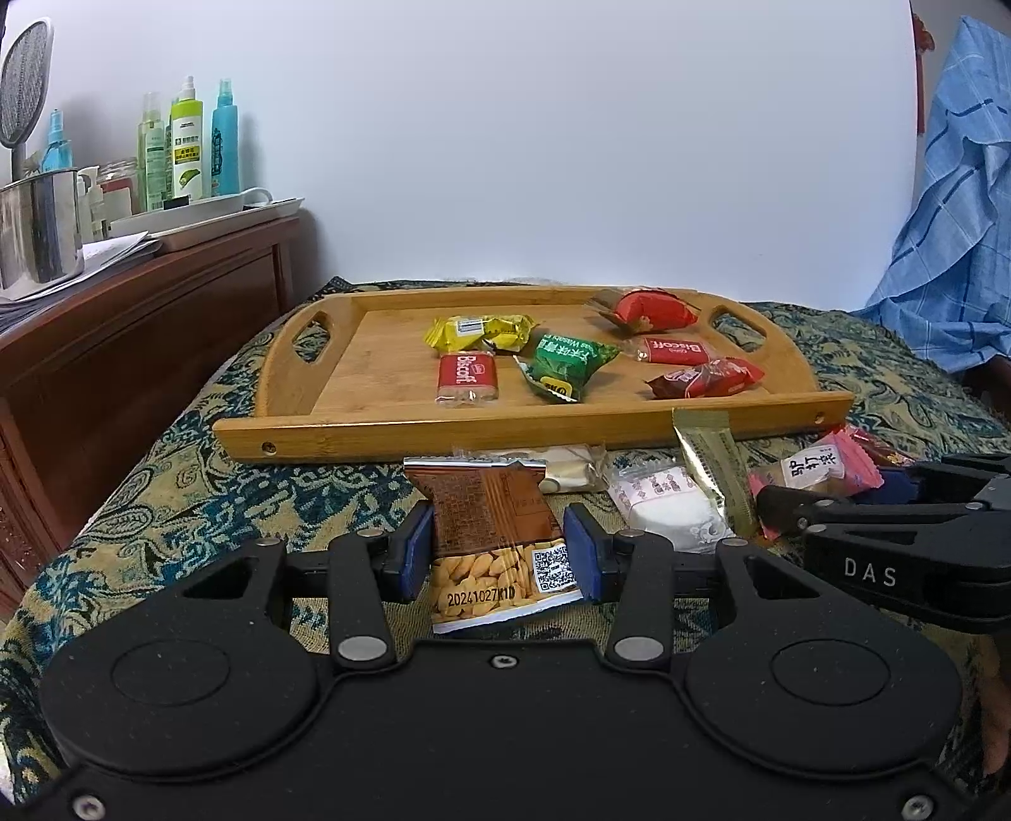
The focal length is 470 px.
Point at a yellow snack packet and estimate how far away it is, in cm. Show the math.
Position in the image: (507, 331)
Opposite edges: (425, 335), (530, 333)
Size in pixels = √((530 - 425)² + (335 - 333)²) = 105 px
Actual size ≈ 7.2 cm
Distance from the camera = focal length · actual size / size in pixels = 470 · 7.2 / 105 = 32.2 cm
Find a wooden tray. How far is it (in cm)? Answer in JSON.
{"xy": [339, 420], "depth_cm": 21.7}
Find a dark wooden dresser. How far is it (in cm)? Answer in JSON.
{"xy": [103, 412], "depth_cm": 24.5}
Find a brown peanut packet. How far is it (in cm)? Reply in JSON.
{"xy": [500, 559], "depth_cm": 13.6}
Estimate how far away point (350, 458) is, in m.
0.23
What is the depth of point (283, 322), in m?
0.49
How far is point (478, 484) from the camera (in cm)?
15.7
